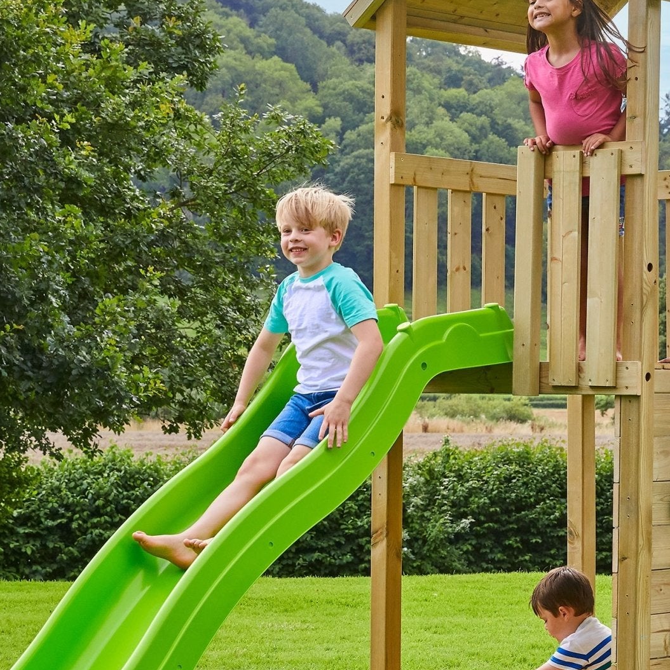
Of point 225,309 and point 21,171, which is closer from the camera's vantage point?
point 21,171

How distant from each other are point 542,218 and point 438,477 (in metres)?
12.3

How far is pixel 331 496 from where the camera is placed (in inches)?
213

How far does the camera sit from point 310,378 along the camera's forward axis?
587cm

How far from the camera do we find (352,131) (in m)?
32.6

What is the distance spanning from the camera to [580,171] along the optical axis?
5.97 m

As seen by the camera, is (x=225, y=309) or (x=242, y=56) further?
(x=242, y=56)

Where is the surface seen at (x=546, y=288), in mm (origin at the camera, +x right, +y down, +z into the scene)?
(956, -207, 6507)

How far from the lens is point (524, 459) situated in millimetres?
18363

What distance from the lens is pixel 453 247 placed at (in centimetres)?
685

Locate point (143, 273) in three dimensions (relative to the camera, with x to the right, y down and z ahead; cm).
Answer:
(-215, -70, 1640)

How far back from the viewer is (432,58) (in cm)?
3957

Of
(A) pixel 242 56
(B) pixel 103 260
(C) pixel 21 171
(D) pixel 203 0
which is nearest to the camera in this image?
(C) pixel 21 171

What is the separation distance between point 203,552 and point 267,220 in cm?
1398

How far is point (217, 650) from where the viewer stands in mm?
10057

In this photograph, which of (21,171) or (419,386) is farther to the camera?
(21,171)

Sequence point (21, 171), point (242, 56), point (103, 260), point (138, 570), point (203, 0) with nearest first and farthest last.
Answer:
1. point (138, 570)
2. point (21, 171)
3. point (103, 260)
4. point (203, 0)
5. point (242, 56)

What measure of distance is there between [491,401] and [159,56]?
2473 cm

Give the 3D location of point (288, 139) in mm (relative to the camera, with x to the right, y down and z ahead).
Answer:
(-588, -2469, 18419)

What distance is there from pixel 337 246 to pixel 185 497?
1228 millimetres

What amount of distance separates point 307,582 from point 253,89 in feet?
78.4

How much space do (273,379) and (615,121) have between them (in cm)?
183

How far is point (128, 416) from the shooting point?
47.4 feet
